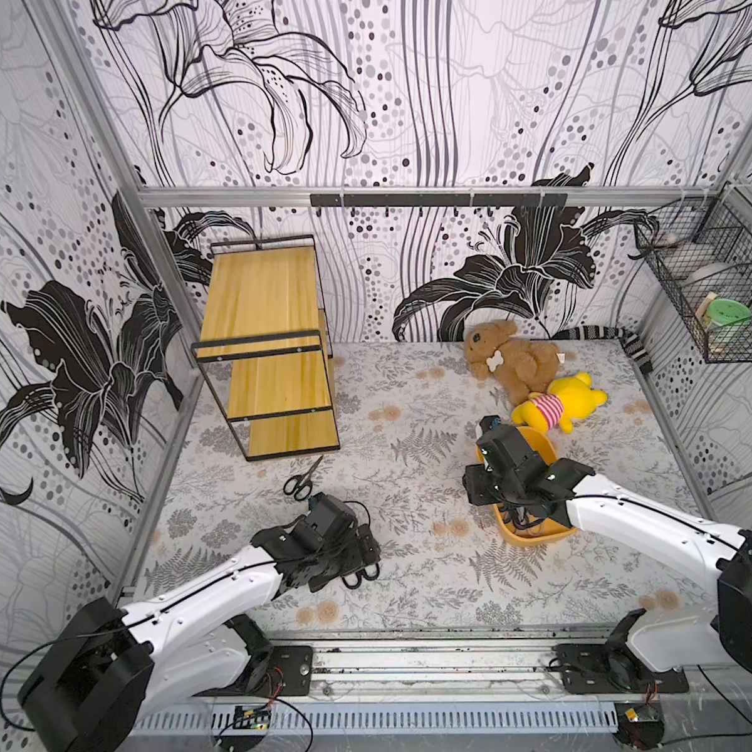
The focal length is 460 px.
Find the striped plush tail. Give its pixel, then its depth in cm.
(634, 347), 123.3 cm
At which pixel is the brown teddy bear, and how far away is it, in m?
(523, 369), 1.034 m
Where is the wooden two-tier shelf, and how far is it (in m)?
(269, 370), 0.949 m
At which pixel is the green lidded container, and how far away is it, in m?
(724, 311), 0.809 m
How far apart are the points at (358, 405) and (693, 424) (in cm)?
78.2
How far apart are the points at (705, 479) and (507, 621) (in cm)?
57.1
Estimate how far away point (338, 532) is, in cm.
69.2
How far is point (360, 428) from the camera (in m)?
1.066
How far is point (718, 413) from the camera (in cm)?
97.8
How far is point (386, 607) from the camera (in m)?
0.820
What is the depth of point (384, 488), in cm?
97.0
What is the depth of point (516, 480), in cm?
64.2
